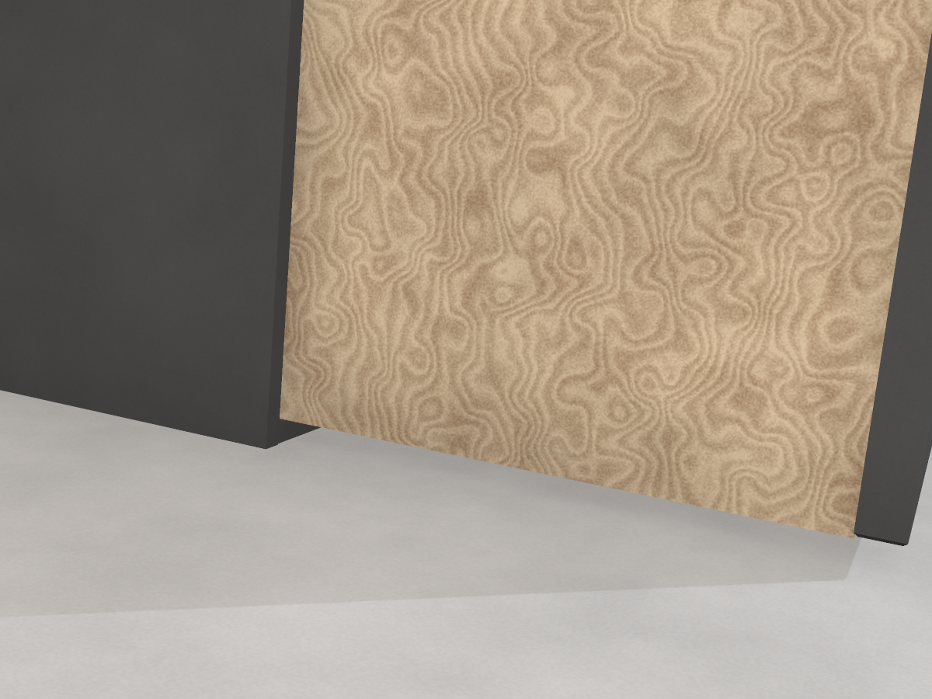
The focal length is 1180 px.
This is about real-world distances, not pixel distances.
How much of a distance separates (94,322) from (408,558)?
5.63 inches

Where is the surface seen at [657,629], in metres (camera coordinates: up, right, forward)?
(-0.055, 0.037, 0.229)

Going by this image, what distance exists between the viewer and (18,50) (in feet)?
1.126

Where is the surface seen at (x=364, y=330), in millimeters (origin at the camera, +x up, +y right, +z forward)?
(5, -28, 321)

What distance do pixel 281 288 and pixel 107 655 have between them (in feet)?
0.460

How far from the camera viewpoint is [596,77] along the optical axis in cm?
28.5

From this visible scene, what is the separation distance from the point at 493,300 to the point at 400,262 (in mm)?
28

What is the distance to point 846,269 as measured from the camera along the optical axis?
268 millimetres

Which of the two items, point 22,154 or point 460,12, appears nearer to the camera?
point 460,12

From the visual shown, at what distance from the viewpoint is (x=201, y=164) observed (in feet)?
1.058

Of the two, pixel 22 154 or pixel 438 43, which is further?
pixel 22 154

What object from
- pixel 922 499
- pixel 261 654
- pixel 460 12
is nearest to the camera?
pixel 261 654

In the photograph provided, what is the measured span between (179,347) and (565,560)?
135 millimetres

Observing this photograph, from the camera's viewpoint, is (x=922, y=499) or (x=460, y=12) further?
(x=922, y=499)

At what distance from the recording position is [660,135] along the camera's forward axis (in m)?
0.281

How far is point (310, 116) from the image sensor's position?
31.9 cm

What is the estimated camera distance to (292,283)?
0.329 m

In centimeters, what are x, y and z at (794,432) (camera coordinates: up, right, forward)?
(-2.0, 7.8, 27.7)

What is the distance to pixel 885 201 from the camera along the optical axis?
0.262 meters

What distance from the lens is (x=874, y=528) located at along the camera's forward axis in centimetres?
27.1

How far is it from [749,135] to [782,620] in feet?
0.360

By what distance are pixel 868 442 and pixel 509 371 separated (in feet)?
0.295

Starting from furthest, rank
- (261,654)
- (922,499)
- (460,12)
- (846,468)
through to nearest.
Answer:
(922,499) > (460,12) > (846,468) > (261,654)
